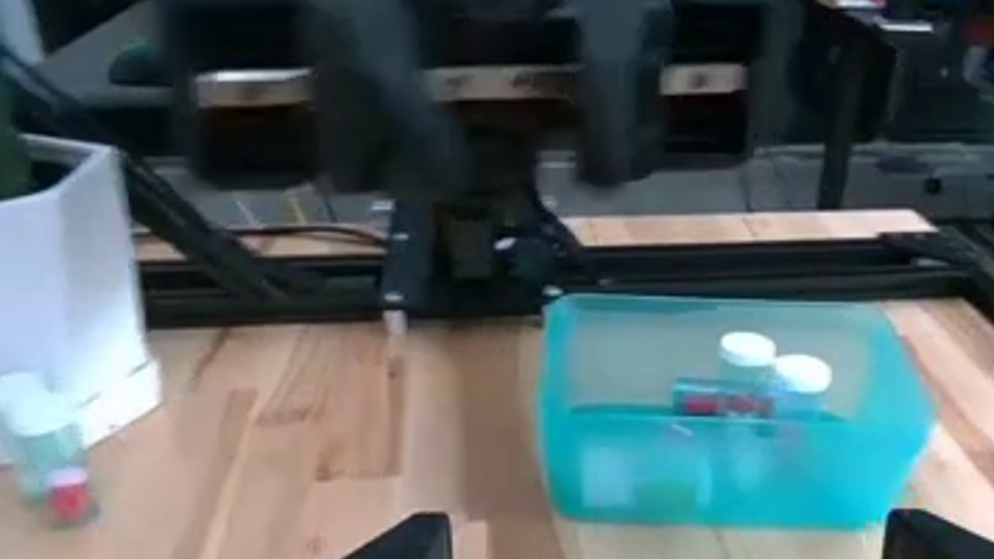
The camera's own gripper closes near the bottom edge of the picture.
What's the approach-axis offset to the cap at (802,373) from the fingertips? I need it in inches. 12.5 in
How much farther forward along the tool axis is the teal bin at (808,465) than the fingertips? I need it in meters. 0.281 m
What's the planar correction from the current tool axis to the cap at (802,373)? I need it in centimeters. 9.0 cm right, then 9.0 cm down
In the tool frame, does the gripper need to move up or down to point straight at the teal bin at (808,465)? Down
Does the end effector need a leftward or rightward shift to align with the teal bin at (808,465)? Right
